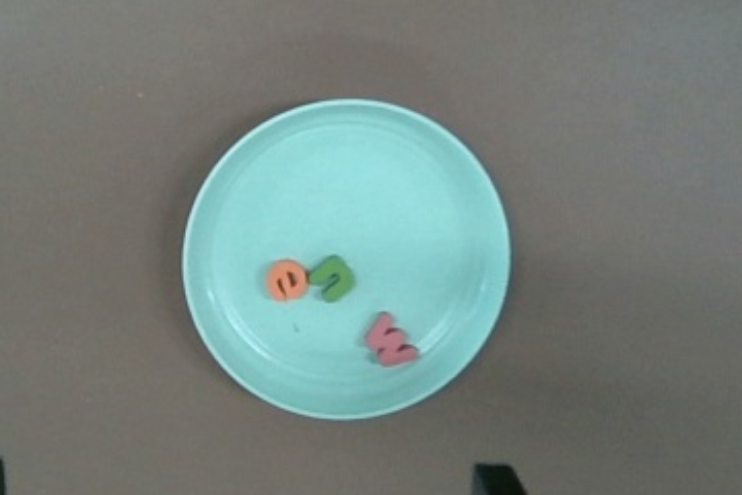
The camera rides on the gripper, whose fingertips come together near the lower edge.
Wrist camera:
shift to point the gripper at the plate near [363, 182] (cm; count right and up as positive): [5.5, 2.6]
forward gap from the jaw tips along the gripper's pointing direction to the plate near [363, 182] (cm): 33.3
